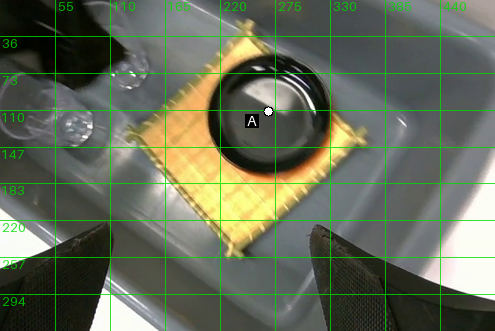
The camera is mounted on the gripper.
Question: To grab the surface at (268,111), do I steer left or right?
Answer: That's right.

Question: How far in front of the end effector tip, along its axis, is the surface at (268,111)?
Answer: 10.6 in forward.

